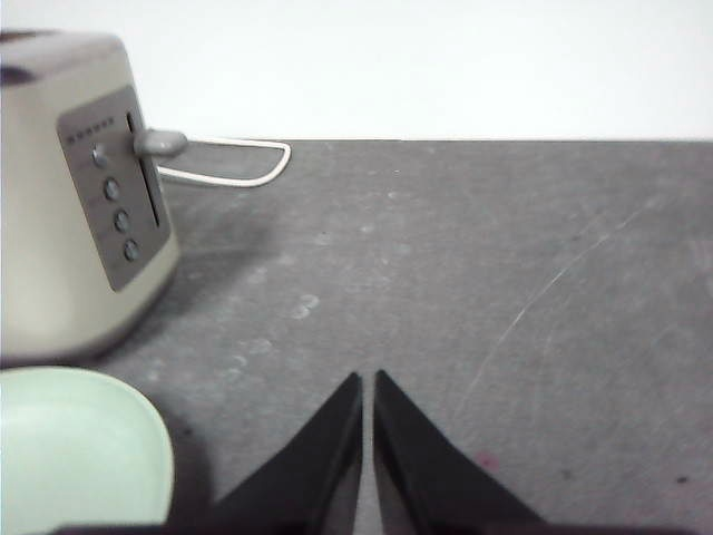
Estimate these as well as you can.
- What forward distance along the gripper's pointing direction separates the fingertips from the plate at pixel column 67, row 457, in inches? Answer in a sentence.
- For the fingertips to be even with the plate at pixel column 67, row 457, the arm must advance 4.1 inches.
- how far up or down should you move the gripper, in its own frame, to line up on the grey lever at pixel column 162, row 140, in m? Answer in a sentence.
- For the arm to point straight at the grey lever at pixel column 162, row 140, its up/down shift in the tool frame is 0.030 metres up.
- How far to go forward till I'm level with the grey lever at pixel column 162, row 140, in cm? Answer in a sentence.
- Depth-wise, along the approach, the grey lever at pixel column 162, row 140 lies in front of the fingers by 22.4 centimetres.
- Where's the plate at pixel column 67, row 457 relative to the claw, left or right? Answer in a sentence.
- To reach the plate at pixel column 67, row 457, the hand has to go left.
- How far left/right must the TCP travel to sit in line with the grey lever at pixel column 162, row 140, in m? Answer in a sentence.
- Seen from the wrist camera, the grey lever at pixel column 162, row 140 is offset from the fingertips by 0.130 metres left.
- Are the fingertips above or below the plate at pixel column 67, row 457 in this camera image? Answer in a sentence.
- The fingertips appear above the plate at pixel column 67, row 457 in the camera image.
